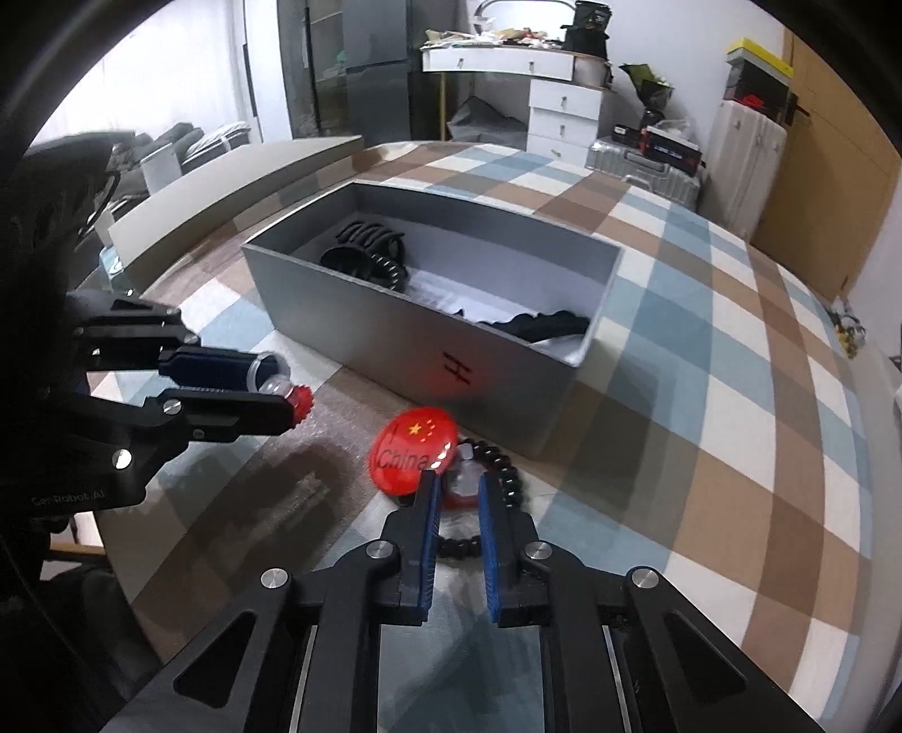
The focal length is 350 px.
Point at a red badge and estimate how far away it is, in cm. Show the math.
Pixel: (418, 441)
Edges: (372, 478), (453, 420)
Size in pixels = √((453 - 372)² + (478 - 420)²) = 100 px
Actual size ≈ 4.2 cm
Distance = focal length · actual size / size in pixels = 350 · 4.2 / 100 = 14.7 cm
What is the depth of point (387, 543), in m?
0.081
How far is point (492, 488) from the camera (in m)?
0.110
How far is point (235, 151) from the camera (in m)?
0.468
